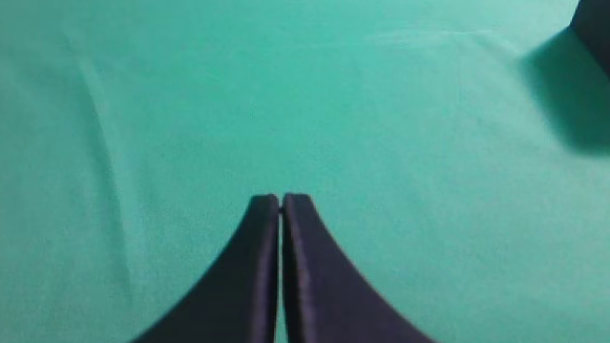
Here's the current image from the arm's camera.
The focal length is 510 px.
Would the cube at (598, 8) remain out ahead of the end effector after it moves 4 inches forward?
Yep.
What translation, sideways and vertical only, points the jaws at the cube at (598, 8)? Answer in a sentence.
You'd go 8.4 inches to the right and 0.2 inches up.
